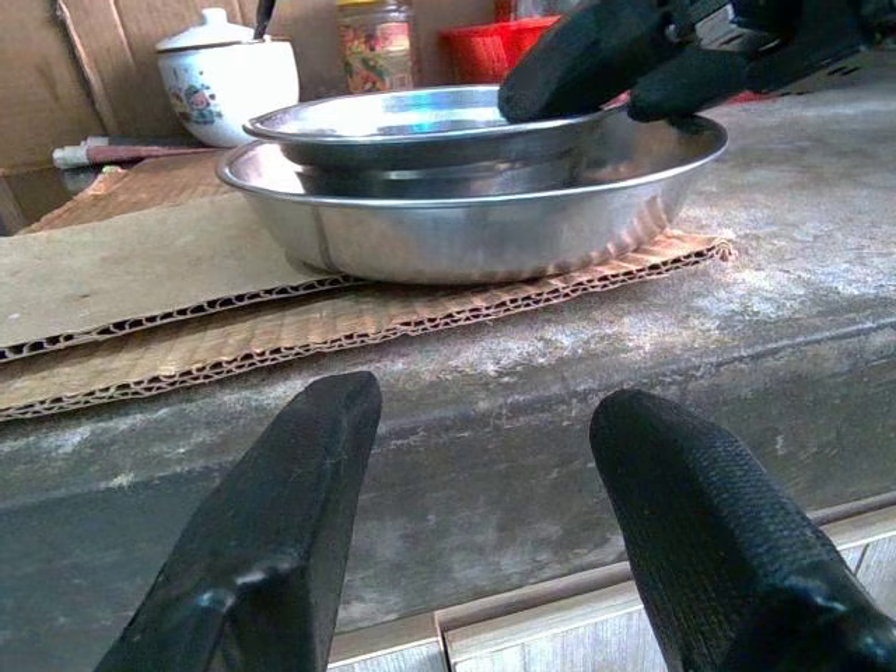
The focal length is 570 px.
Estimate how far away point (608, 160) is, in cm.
23.6
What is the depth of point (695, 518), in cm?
6.9
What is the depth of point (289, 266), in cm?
20.2
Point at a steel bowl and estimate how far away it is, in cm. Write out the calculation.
Location: (480, 238)
Endpoints: (263, 222), (690, 185)
Size in the image = sqrt((690 - 263)**2 + (222 - 185)**2) = 429 px
Physical size ~ 12.9 cm
Distance from the camera = focal length * physical size / size in the image = 570 * 12.9 / 429 = 17.1 cm
